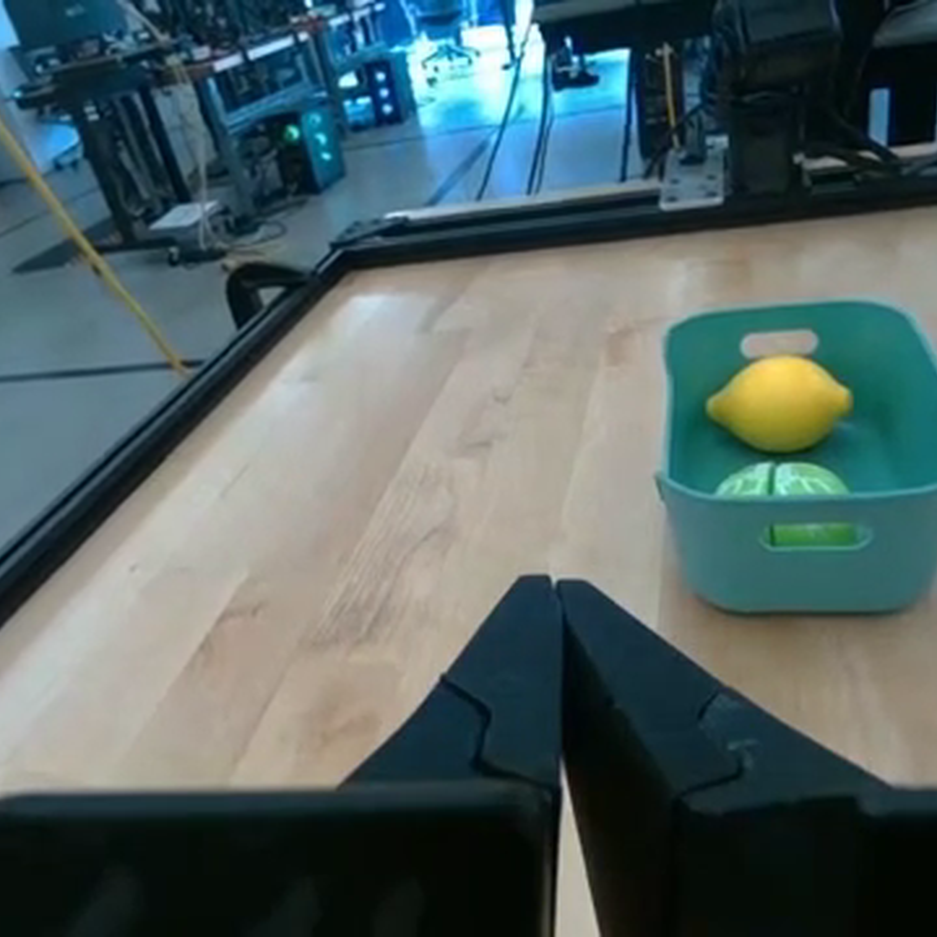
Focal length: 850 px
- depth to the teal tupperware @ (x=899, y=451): 0.343 m
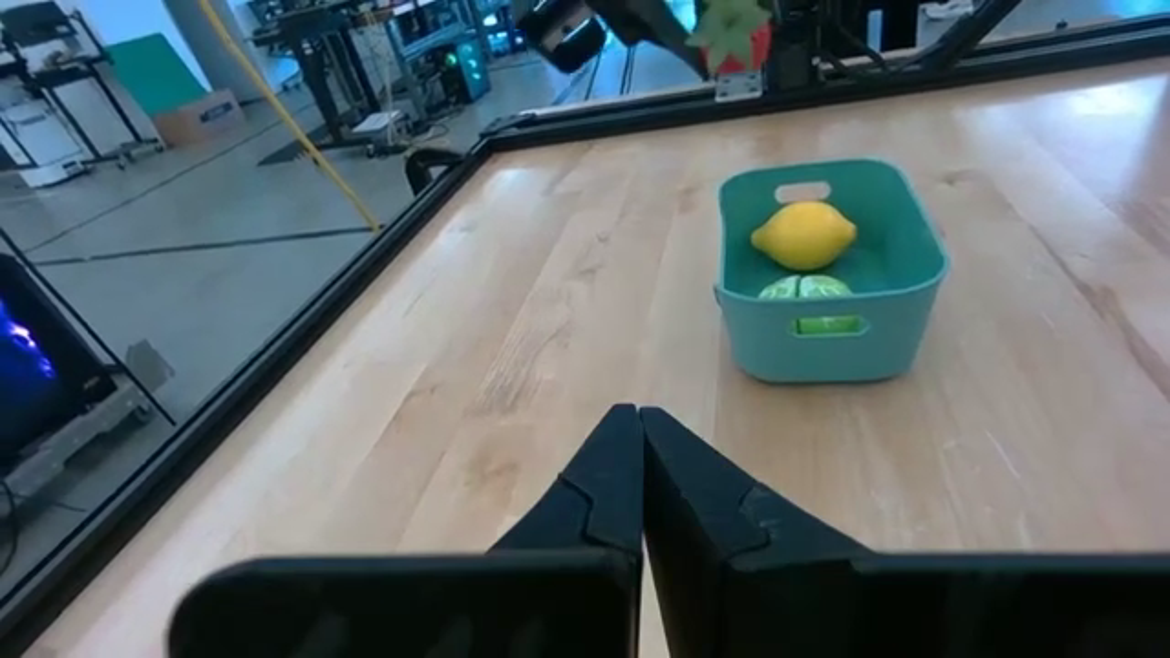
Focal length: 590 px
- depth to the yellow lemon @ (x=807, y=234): 0.350 m
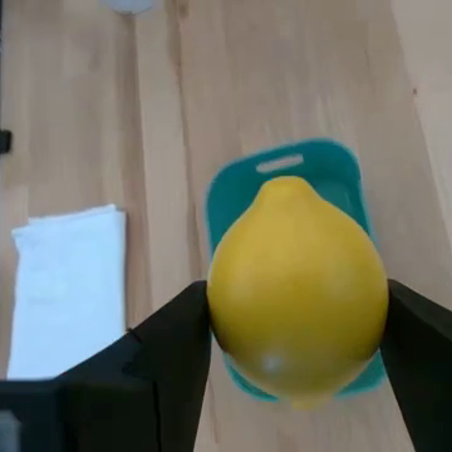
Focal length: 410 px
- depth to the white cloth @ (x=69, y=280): 0.365 m
